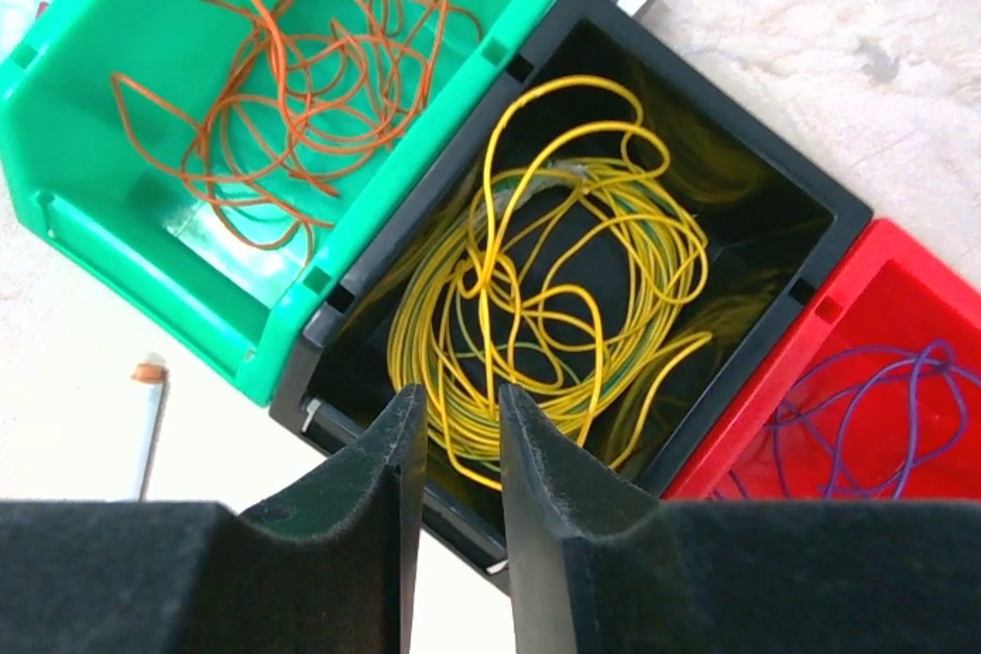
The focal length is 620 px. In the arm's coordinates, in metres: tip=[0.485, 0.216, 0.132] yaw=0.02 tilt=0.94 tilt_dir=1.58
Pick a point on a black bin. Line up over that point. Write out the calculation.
Black bin: at (779, 216)
Going straight down, the gripper lands at: (459, 379)
Error right in the picture ≈ 0.110 m
Error up in the picture ≈ 0.057 m
Picture right, in the arm's axes = (cos(yaw), sin(yaw)) = (cos(0.02), sin(0.02)) = (1.000, 0.020)
Picture up, in the arm's axes = (-sin(yaw), cos(yaw)) = (-0.020, 1.000)
Move = error right · picture right + error up · picture up = 0.110 · (1.000, 0.020) + 0.057 · (-0.020, 1.000) = (0.109, 0.059) m
New position = tip + move = (0.485, 0.216) + (0.109, 0.059) = (0.594, 0.275) m
Length of the move = √(0.109² + 0.059²) = 0.124 m
Lined up before moving (within 0.02 m)? 0.124 ≥ 0.02, so no
